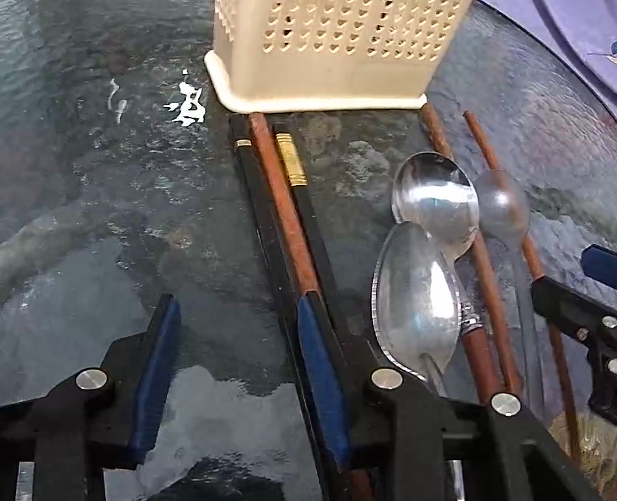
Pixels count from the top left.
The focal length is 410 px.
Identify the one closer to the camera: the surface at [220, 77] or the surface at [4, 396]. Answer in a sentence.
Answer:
Checking the surface at [220, 77] against the surface at [4, 396], the one with less depth is the surface at [4, 396].
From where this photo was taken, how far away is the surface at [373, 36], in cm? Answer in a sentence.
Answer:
The distance from the camera to the surface at [373, 36] comes out to 18.2 cm.
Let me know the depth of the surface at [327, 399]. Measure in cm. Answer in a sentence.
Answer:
Along the camera's viewing axis, the surface at [327, 399] is 8.3 cm out.
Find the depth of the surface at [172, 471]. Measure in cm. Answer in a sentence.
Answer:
Looking through the camera, the surface at [172, 471] is about 10.4 cm away.
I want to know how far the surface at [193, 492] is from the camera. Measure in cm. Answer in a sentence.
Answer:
Relative to the camera, the surface at [193, 492] sits at a depth of 10.2 cm.
